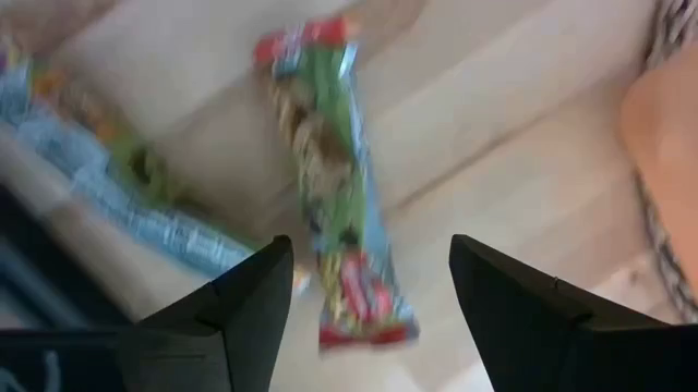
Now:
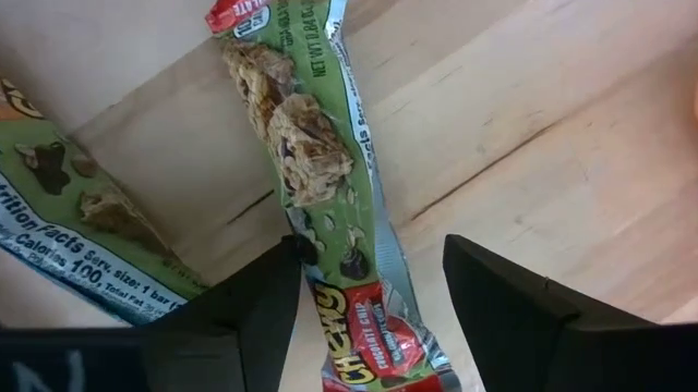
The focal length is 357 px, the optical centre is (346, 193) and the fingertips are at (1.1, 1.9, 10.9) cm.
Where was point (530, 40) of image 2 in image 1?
[494, 68]
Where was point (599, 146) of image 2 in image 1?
[551, 150]
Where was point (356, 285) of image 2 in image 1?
[349, 253]
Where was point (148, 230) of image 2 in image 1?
[211, 204]
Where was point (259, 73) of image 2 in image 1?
[289, 100]
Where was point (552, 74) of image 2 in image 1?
[512, 94]
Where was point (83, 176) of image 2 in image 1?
[160, 172]
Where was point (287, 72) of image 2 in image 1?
[310, 100]
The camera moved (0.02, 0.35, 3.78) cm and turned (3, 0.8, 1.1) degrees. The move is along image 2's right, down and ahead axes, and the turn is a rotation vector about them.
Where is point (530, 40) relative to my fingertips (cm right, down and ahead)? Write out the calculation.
Match in image 1: (494, 68)
Lens distortion: small
Corrected for the turn = (494, 68) rotated by (-3, -0.8, -1.1) degrees = (484, 87)
Disparity in y = 87 - 40 = 47 px
Pixels from centre = 87 - 193 = -106 px
Depth = (focal length * move down - pixels from centre * move ahead) / disparity = (357 * 0.35 - (-106) * 3.78) / 47 = (124.95 - (-400.68)) / 47 = 525.63 / 47 = 11.2 cm
Right of the camera = (x - centre x) * depth / focal length = (530 - 346) * 11.2 / 357 = 5.8 cm
Down from the camera = (y - centre y) * depth / focal length = (40 - 193) * 11.2 / 357 = -4.8 cm
From the fingertips = (right, down, depth) - fingertips = (5.8, -4.8, 11.2) - (1.1, 1.9, 10.9) = (4.7, -6.7, 0.3) cm
If I closed now, would that point be between the fingertips? no
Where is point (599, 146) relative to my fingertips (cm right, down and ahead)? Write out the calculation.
Match in image 1: (551, 150)
Lens distortion: small
Corrected for the turn = (551, 150) rotated by (-3, -0.8, -1.1) degrees = (543, 165)
Disparity in x = 543 - 599 = -56 px
Pixels from centre = 543 - 346 = 197 px
Depth = (focal length * move right - pixels from centre * move ahead) / disparity = (357 * 0.02 - 197 * 3.78) / (-56) = (7.14 - 744.66) / (-56) = -737.52 / (-56) = 13.2 cm
Right of the camera: about 9.5 cm
Down from the camera: about -1.8 cm
From the fingertips = (right, down, depth) - fingertips = (9.5, -1.8, 13.2) - (1.1, 1.9, 10.9) = (8.4, -3.7, 2.3) cm
If I closed now, would that point be between the fingertips? no
